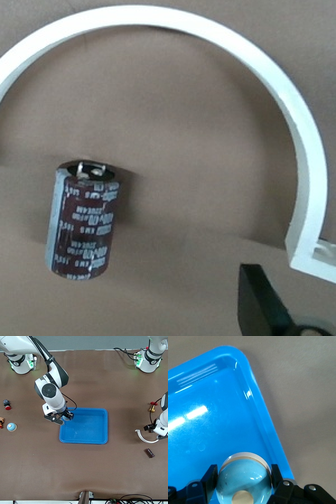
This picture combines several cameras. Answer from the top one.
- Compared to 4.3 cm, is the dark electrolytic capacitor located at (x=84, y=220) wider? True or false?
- False
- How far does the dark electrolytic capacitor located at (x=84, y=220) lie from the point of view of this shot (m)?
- 0.184 m
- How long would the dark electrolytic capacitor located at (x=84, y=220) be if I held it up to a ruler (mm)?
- 52 mm
